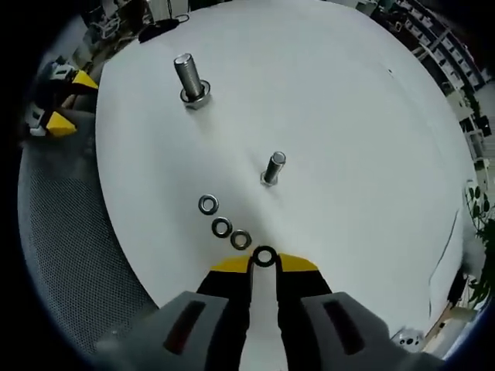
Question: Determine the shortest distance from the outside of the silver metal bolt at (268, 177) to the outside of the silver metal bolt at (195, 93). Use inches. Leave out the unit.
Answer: 4

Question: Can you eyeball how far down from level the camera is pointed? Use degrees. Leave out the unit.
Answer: 80

